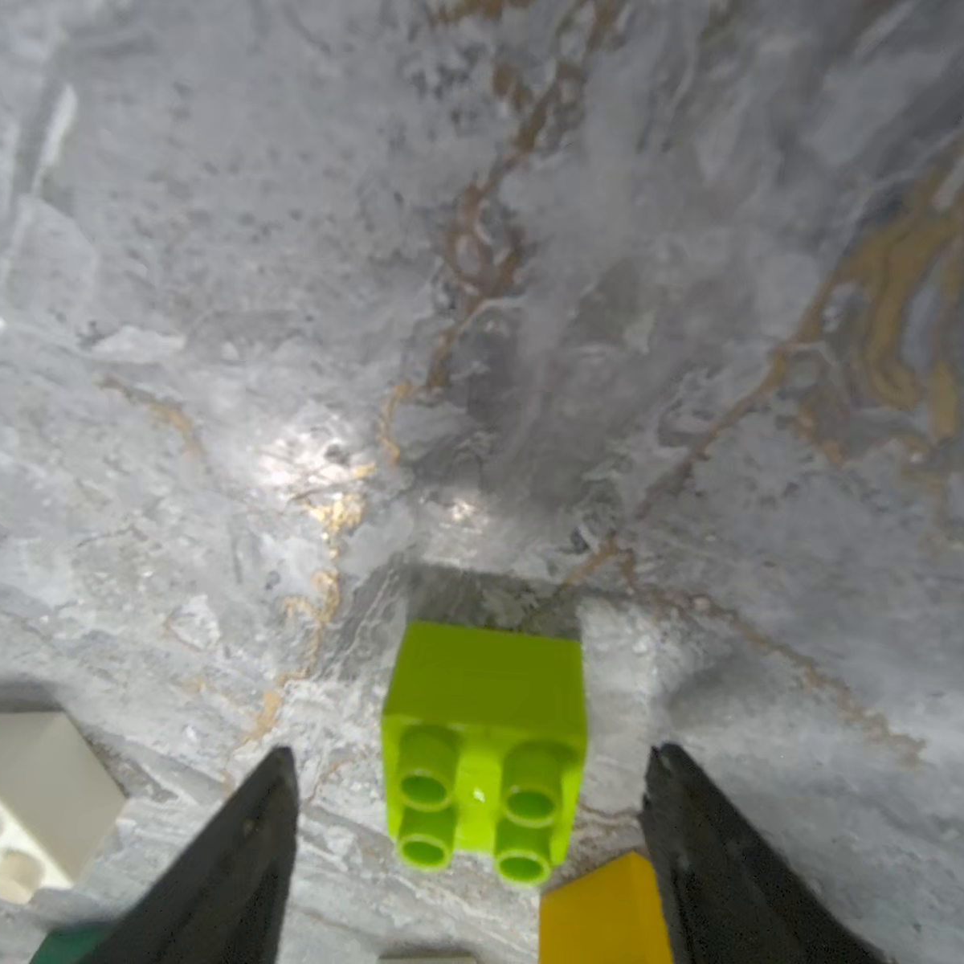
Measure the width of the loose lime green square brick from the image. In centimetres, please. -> 3 cm
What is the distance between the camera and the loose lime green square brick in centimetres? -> 8 cm
